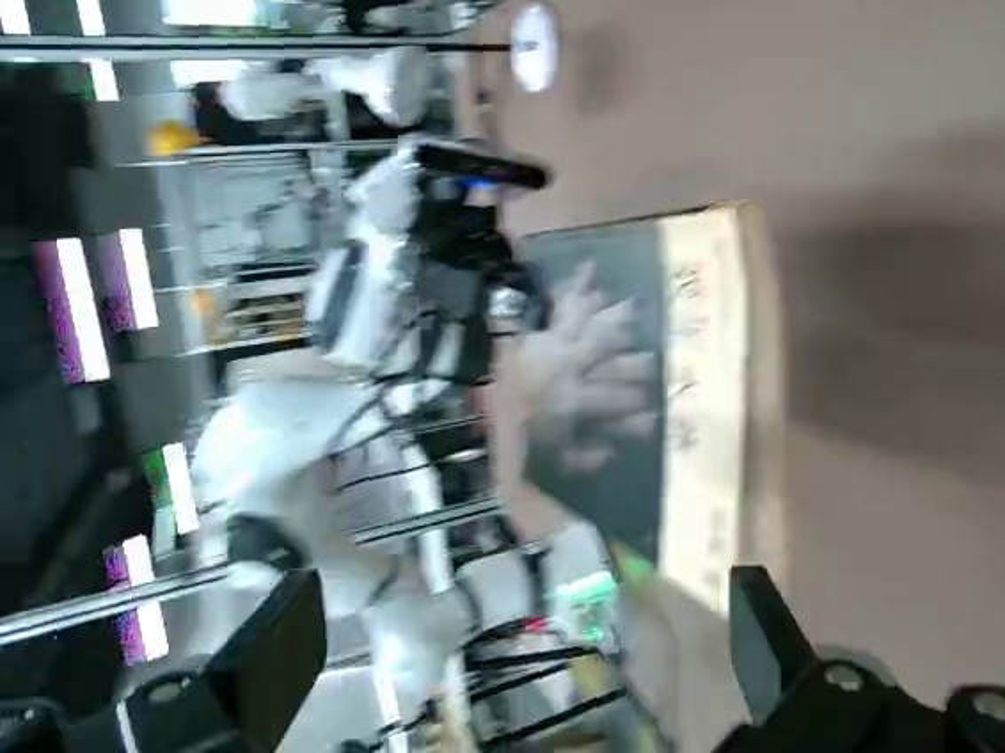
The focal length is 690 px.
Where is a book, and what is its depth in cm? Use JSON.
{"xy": [677, 478], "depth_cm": 29.0}
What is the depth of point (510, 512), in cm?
167.4
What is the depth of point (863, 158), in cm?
55.5
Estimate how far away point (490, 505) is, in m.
1.905
